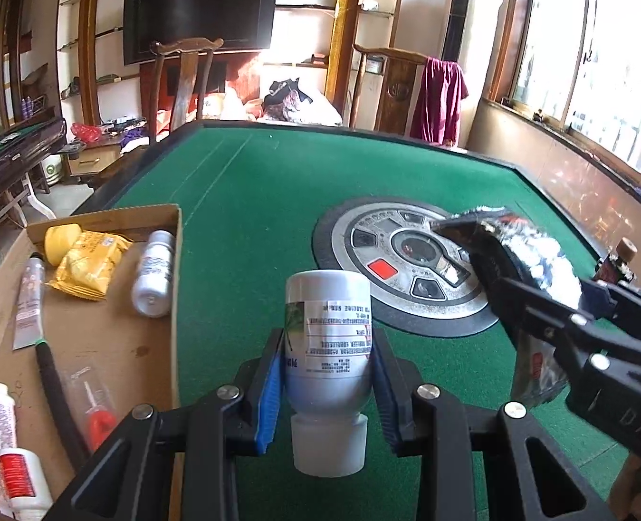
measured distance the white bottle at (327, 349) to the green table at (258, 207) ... 27.6 cm
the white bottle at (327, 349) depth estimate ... 9.4 cm
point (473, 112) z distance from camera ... 160.4 cm
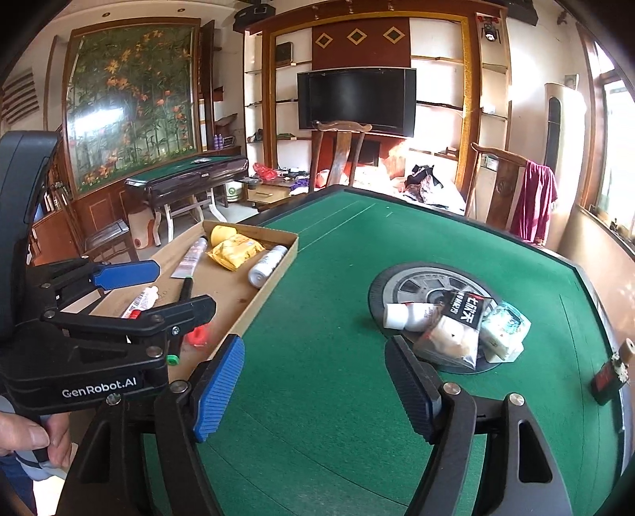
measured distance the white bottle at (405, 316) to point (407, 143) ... 220.2 cm
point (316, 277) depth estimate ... 36.5 cm
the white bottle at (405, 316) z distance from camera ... 25.6 cm
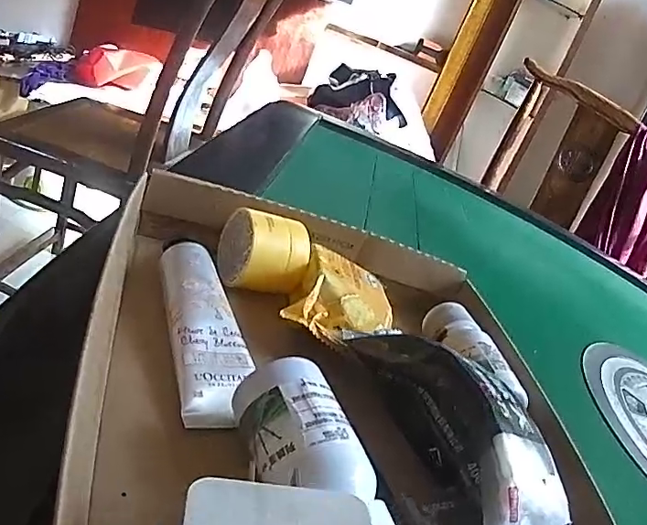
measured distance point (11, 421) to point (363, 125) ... 184.7 cm
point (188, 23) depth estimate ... 90.1 cm
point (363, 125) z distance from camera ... 192.1 cm
